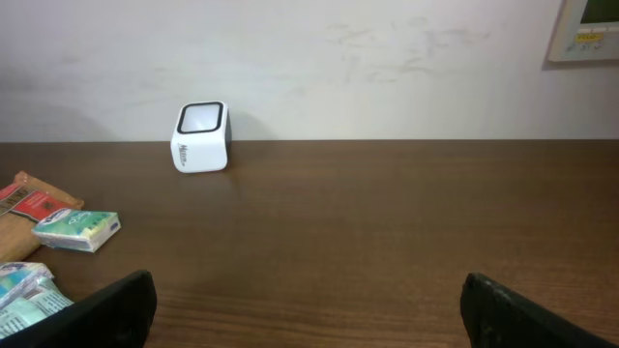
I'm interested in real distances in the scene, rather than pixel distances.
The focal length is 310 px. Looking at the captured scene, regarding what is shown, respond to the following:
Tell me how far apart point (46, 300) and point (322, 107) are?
479 millimetres

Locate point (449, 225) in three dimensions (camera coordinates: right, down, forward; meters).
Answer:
(0.174, 0.064, 0.381)

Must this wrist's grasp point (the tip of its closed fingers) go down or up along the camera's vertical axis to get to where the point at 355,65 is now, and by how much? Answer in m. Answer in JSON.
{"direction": "up", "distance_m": 0.225}

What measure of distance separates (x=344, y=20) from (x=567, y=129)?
0.448 meters

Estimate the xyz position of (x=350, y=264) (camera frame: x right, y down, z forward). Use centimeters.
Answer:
(4.7, 9.8, 33.4)

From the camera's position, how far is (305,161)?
1.810 ft

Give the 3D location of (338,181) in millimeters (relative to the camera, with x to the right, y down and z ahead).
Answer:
(49, 13, 488)

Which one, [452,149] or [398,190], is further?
[452,149]

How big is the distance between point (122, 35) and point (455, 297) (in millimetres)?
670

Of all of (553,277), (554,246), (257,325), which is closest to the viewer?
(257,325)

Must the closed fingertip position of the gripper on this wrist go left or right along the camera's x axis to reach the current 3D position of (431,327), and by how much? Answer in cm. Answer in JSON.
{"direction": "right", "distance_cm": 10.7}

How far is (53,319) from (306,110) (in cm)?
56.4

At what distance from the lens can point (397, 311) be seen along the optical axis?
280mm

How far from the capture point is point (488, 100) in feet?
1.825

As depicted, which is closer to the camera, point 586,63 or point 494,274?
point 494,274

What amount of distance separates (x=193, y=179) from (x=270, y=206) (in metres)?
0.162

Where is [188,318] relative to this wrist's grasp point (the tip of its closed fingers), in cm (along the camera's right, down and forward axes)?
(-10.9, 9.9, 19.1)

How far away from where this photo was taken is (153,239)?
388 millimetres

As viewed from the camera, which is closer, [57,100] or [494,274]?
[494,274]

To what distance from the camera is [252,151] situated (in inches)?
23.79

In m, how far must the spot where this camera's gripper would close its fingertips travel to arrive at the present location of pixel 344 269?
0.247

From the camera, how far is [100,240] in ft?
1.218

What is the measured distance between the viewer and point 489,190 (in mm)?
442

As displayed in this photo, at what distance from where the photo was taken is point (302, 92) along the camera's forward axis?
1.933 ft

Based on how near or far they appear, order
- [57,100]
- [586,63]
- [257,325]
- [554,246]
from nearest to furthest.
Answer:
1. [257,325]
2. [554,246]
3. [586,63]
4. [57,100]

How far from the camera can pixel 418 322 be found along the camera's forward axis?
270 millimetres

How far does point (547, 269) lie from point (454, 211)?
0.380 ft
